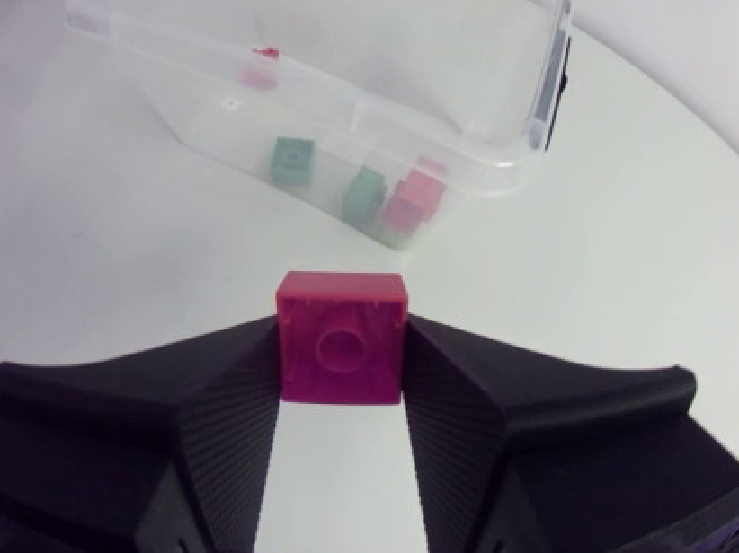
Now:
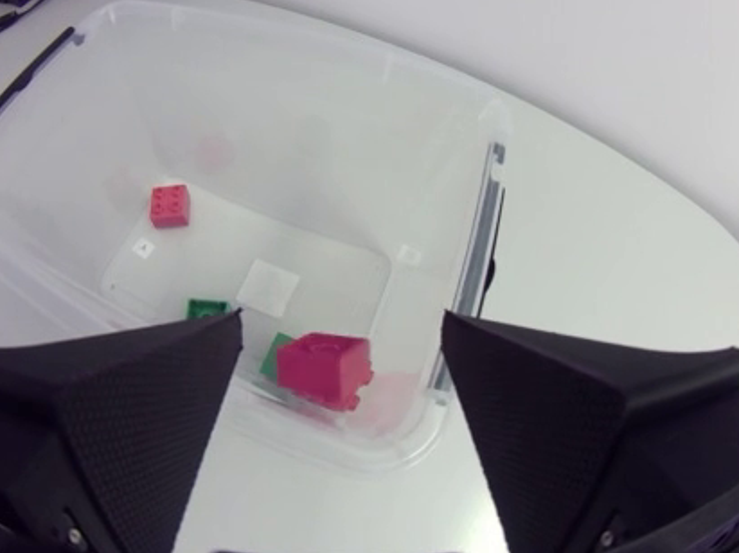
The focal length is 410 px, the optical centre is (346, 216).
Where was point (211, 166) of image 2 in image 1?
[305, 33]
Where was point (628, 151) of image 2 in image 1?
[673, 90]
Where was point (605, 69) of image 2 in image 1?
[654, 8]
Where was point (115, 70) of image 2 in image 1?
out of view
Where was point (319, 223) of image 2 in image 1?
[399, 90]
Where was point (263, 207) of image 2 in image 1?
[348, 75]
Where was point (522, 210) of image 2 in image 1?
[577, 113]
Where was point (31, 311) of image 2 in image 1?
[108, 159]
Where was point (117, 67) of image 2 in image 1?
out of view
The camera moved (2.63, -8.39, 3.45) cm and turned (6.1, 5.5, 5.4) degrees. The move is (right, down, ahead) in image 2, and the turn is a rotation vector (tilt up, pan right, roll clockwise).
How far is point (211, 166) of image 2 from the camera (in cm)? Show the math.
In image 1: (305, 33)
Lens distortion: too large to triangulate
Depth by eye ≈ 32.6 cm
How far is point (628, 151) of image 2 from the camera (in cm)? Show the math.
In image 1: (673, 90)
Lens distortion: too large to triangulate
Depth by eye ≈ 44.6 cm
